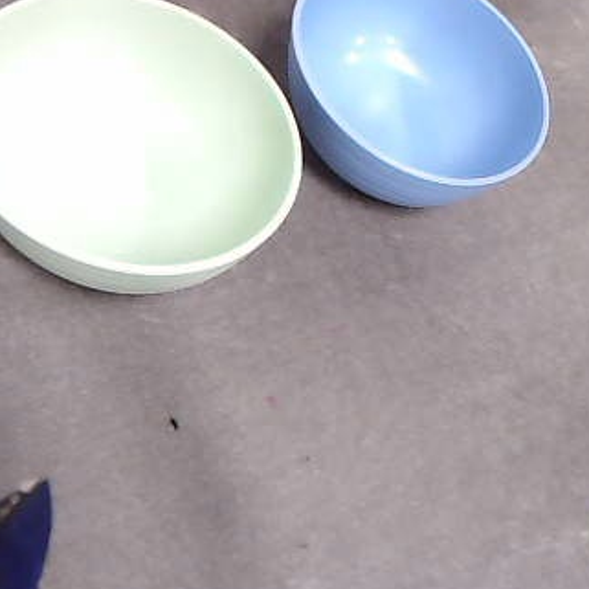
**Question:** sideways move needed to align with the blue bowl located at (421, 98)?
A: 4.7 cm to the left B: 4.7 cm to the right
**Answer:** B: 4.7 cm to the right

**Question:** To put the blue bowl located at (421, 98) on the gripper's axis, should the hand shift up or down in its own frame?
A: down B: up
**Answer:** B: up

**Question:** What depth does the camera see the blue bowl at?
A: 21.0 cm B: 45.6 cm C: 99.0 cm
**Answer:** B: 45.6 cm

